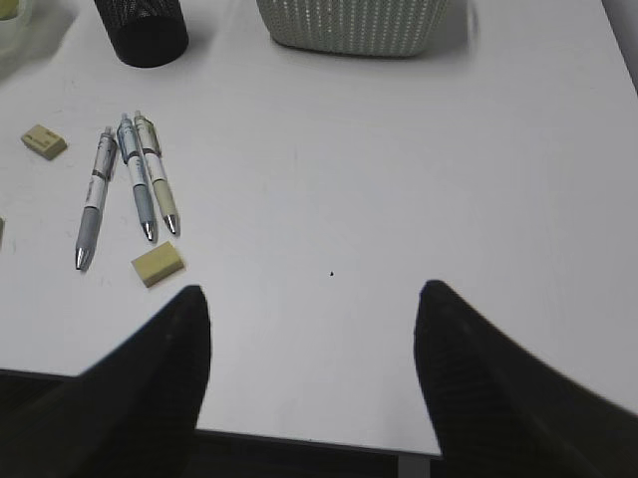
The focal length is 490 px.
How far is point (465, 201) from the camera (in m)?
0.384
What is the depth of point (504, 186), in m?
0.392
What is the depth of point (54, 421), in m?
0.066
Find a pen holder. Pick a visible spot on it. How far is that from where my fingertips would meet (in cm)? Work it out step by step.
Where the fingertips would meet: pixel (316, 323), depth ≈ 12.1 cm
Pen holder: pixel (147, 30), depth ≈ 45.0 cm
Ahead = object depth − fingertip depth = 45.0 − 12.1 = 32.9 cm
Right of the fingertips ≈ -15.7 cm
Down from the fingertips ≈ -20.0 cm
Total distance = √(ahead² + right² + down²) = √(32.9² + (-15.7)² + (-20.0)²) = 41.6 cm
